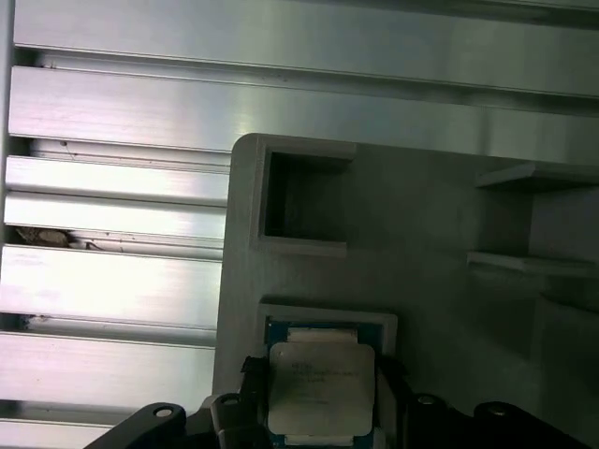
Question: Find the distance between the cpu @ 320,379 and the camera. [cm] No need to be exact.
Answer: Its depth is about 14 centimetres.

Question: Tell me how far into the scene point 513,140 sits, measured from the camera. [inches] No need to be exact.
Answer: Estimated at 7 inches.

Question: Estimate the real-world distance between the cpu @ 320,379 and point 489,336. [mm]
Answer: About 80 millimetres.

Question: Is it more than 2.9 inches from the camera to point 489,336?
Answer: Yes.

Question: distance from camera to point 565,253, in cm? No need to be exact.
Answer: 14 centimetres.

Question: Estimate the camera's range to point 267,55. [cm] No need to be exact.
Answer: Point 267,55 sits about 16 centimetres away.

